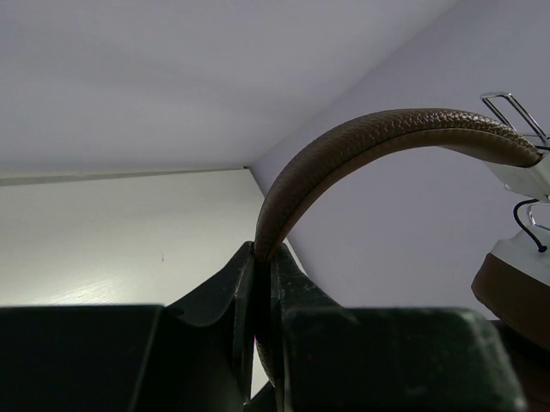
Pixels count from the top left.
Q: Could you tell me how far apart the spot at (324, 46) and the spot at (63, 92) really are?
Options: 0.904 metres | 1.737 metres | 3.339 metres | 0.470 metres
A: 0.470 metres
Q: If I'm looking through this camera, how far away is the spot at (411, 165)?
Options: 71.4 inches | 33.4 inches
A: 33.4 inches
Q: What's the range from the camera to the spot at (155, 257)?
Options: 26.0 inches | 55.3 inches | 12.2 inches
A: 26.0 inches
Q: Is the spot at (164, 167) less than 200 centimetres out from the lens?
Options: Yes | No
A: Yes
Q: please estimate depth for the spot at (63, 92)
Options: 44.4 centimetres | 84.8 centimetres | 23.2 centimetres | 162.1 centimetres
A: 44.4 centimetres
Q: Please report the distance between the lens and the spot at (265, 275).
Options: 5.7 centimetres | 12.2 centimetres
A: 12.2 centimetres
